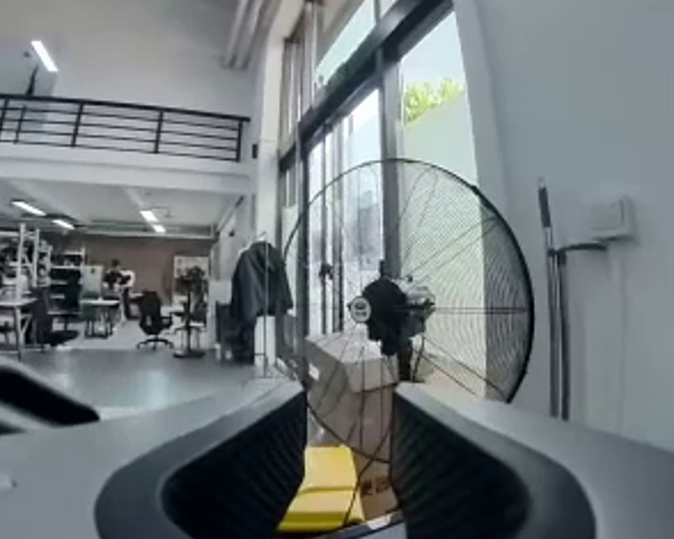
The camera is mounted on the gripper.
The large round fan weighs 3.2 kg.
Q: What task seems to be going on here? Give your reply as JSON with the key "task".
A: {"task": "unclear; the open gripper is facing a large fan and a yellow object, and nothing is visibly being held"}
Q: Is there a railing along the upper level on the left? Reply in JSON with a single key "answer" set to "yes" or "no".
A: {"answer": "yes"}
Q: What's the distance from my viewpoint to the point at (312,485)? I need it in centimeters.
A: The depth is 92 cm.
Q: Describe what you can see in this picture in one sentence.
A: Past the two dark gripper jaws there is a large round fan in front of tall windows, with a yellow object below it and an open workspace with desks and chairs to the left.
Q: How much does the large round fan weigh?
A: The large round fan weighs 3.2 kg.
